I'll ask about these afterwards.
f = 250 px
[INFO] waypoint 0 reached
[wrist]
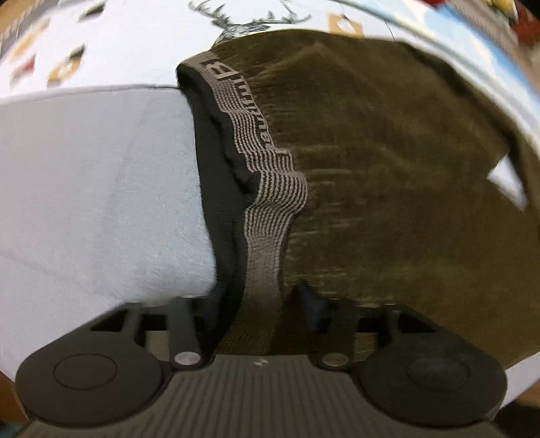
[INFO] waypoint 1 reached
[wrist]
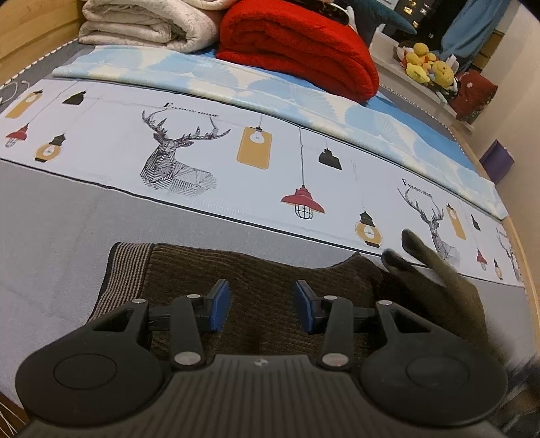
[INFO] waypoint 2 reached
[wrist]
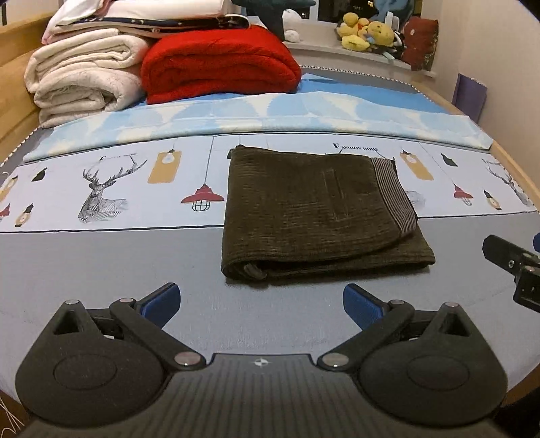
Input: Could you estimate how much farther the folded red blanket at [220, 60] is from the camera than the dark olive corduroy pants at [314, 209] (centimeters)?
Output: 33.5
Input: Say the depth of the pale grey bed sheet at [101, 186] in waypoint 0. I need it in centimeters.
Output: 20.1
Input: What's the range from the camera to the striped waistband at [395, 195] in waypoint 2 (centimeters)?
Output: 35.0
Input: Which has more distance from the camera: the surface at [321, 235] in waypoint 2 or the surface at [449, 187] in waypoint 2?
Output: surface at [449, 187] in waypoint 2
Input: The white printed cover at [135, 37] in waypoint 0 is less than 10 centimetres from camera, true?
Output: no
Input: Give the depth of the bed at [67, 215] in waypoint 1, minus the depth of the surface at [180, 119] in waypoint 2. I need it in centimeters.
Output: -42.1
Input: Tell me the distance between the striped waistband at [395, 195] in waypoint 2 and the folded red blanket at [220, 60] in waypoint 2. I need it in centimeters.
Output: 70.1
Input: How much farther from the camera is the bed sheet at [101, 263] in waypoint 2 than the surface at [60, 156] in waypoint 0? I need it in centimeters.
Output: 14.1
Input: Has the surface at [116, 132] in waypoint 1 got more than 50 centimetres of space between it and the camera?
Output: no
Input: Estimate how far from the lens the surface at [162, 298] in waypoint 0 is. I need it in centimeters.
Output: 18.3
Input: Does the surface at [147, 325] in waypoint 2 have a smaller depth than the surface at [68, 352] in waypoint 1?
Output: no
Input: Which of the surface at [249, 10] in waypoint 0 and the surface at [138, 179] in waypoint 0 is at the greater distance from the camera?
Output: surface at [249, 10] in waypoint 0
